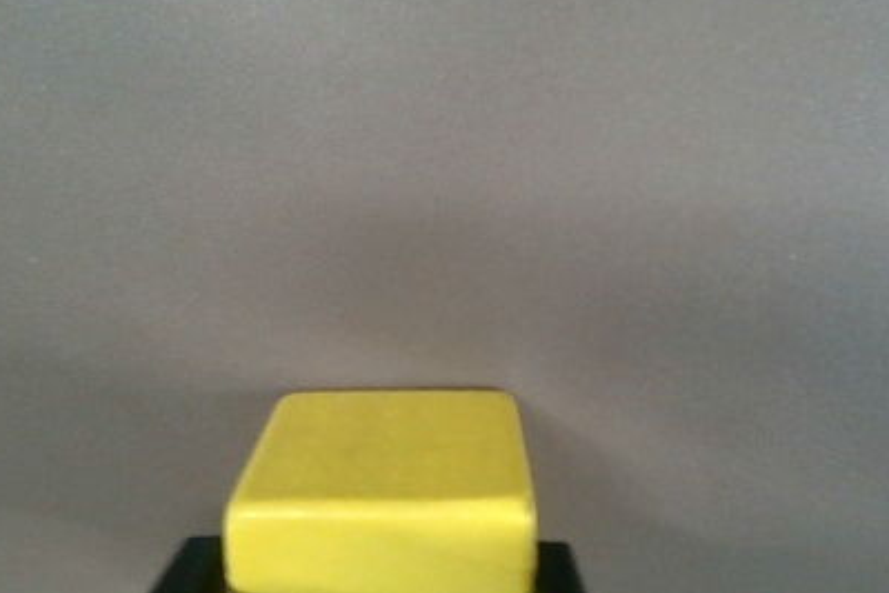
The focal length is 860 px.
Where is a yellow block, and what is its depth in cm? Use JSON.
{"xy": [381, 516], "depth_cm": 13.6}
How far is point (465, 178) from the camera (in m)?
0.171
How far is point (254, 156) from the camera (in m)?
0.172
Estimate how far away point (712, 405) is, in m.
0.181
